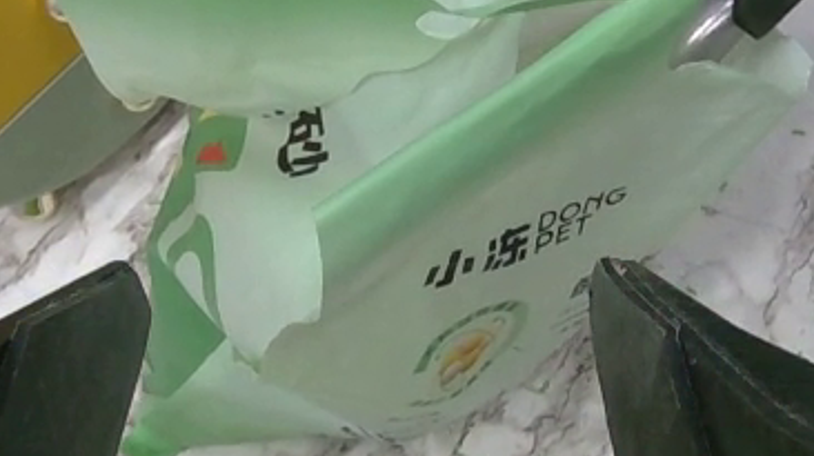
Does the direction the gripper faces take it within 3 centimetres of the mint-green litter bag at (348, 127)? True or false?
false
How far is it, along the gripper's heading, from the fingertips to the mint-green litter bag?
9.2 centimetres
